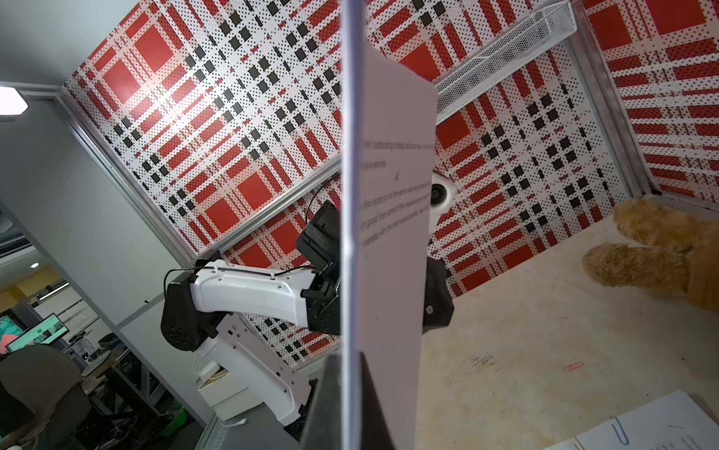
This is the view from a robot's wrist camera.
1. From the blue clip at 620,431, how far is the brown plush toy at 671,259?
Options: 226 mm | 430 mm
226 mm
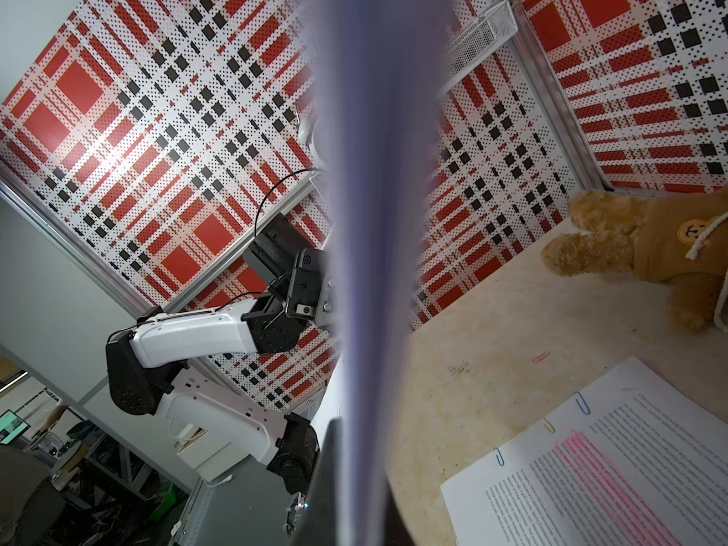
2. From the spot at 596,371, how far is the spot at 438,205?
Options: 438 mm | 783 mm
438 mm
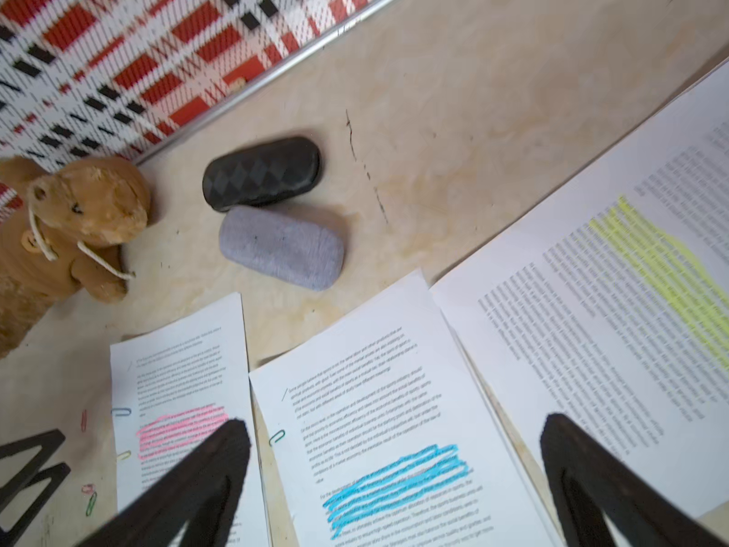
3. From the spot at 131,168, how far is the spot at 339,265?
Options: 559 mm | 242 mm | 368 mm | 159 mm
368 mm
